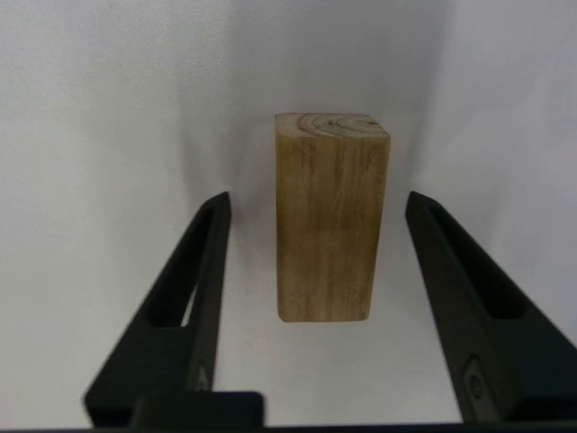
Input: If I'm looking through this camera, how far away is the thick wooden block at (331, 217)?
A) 19.8 cm
B) 10.9 cm
Output: B)
Input: For this image, determine the depth of the spot at pixel (142, 196).
A) 24.9 cm
B) 97.6 cm
C) 49.3 cm
D) 12.6 cm
Output: D)
Input: depth of the spot at pixel (311, 202)
A) 10.7 cm
B) 6.2 cm
Output: A)
Input: the depth at the spot at pixel (529, 252)?
A) 7.6 cm
B) 14.3 cm
Output: B)
Input: The spot at pixel (187, 267) is how far from the camera?
A) 2.3 cm
B) 1.1 cm
C) 4.8 cm
D) 10.1 cm
Output: D)
Input: Tell me how far into the scene the spot at pixel (106, 313) sits, measured from the camera.
A) 23.0 cm
B) 36.3 cm
C) 14.6 cm
Output: C)
Input: 5 cm: is the spot at pixel (48, 254) farther than that from the camera?
A) Yes
B) No
Output: A)
Input: What distance separates the spot at pixel (341, 99) from the camera?
A) 6.7 cm
B) 3.9 cm
C) 19.7 cm
D) 11.5 cm
Output: D)
